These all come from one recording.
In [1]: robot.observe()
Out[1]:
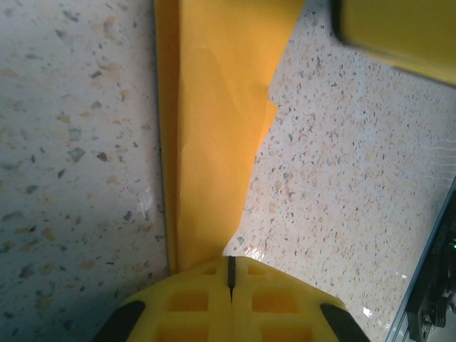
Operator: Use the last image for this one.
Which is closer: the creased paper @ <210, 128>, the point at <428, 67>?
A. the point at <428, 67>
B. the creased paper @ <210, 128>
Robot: A
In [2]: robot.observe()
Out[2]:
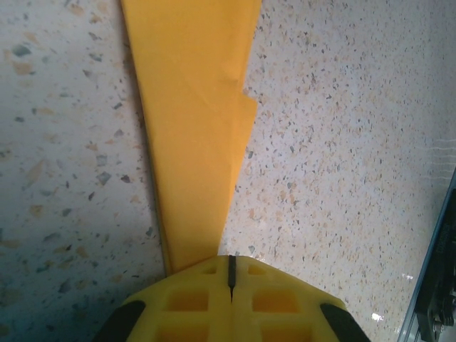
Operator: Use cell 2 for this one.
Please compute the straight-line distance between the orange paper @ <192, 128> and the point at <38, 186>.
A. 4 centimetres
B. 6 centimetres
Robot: A
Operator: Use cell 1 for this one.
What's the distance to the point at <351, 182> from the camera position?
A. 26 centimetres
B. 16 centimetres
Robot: B
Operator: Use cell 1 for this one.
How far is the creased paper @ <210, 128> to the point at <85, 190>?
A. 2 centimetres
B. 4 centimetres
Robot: B
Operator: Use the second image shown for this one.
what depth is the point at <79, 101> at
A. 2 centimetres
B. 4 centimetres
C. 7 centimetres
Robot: C
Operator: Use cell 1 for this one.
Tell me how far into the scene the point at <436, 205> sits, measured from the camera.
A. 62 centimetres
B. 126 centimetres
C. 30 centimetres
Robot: C
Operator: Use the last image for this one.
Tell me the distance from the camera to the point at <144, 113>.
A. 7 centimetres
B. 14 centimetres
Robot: A
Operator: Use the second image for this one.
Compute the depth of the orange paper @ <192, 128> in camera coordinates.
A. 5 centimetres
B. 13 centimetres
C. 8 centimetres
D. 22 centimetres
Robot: C
